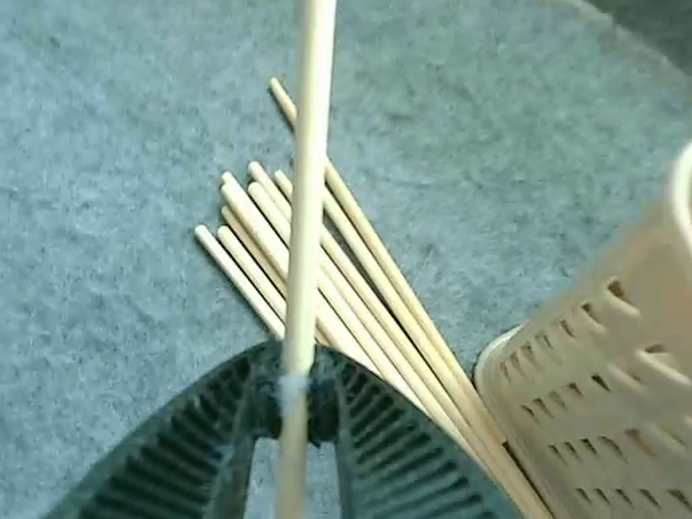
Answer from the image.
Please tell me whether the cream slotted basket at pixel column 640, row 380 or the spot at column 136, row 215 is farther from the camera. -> The spot at column 136, row 215.
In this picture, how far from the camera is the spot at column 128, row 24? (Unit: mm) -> 307 mm.
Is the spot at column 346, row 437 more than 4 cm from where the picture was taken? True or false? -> True.
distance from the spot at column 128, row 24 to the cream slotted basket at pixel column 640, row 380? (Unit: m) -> 0.286 m.
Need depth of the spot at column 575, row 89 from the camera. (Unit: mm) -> 301 mm.
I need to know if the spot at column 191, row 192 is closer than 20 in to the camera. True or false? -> True.
